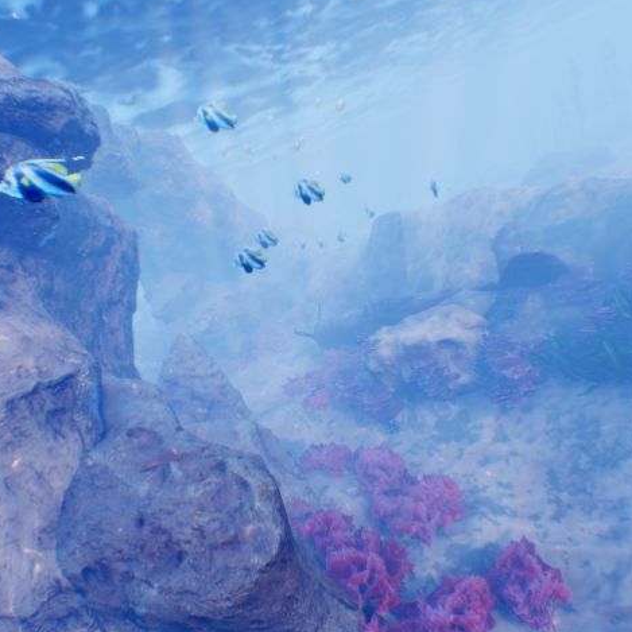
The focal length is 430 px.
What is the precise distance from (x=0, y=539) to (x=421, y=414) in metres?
11.3

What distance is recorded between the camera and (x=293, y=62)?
23.0 meters

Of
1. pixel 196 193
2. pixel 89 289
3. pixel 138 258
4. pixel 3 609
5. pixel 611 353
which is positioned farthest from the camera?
pixel 196 193

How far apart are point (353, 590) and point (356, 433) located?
25.4 ft

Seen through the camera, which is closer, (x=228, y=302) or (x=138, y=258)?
(x=138, y=258)

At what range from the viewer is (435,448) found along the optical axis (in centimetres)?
1249

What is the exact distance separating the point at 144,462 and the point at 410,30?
96.8 feet

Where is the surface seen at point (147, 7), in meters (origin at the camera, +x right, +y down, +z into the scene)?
(-4.85, -8.80, 12.45)

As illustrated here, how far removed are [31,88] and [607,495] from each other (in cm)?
1366

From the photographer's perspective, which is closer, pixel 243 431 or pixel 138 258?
pixel 243 431

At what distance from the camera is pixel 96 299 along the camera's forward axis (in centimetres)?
1177

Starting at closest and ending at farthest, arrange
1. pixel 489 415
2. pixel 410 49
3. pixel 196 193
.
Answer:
1. pixel 489 415
2. pixel 196 193
3. pixel 410 49

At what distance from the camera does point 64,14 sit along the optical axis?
1102 cm

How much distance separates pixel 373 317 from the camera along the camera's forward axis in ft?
60.0

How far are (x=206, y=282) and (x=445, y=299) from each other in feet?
51.7

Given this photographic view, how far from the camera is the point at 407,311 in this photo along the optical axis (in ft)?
55.8

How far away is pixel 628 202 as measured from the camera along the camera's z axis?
14572mm

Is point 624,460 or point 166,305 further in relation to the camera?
point 166,305

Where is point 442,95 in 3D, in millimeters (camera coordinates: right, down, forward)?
(20274, -35625, 72667)

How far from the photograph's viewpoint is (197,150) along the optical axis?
31.9 metres

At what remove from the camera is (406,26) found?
26123 millimetres

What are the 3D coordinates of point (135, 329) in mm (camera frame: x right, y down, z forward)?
(-15626, 1212, 36304)

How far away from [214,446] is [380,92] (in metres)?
44.0
